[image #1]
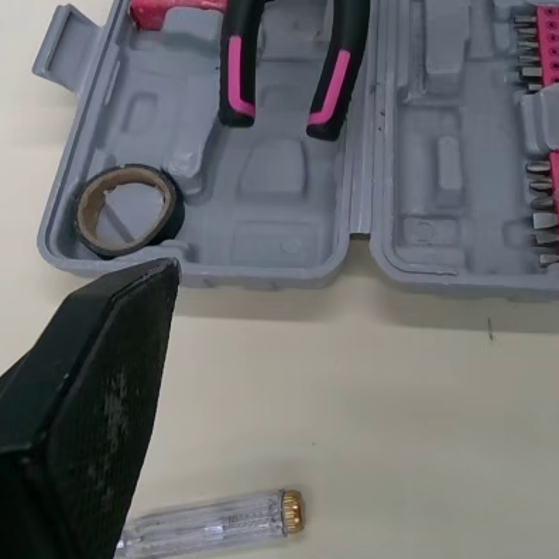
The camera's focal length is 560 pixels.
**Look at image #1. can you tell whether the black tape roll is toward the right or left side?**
Left

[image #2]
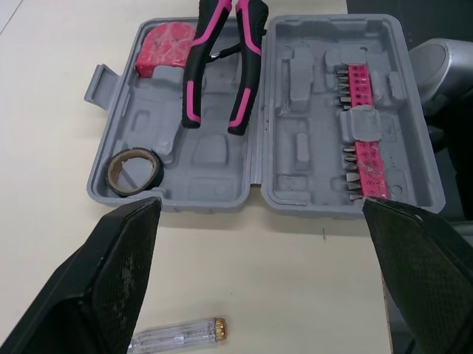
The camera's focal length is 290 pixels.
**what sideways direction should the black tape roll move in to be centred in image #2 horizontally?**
Right

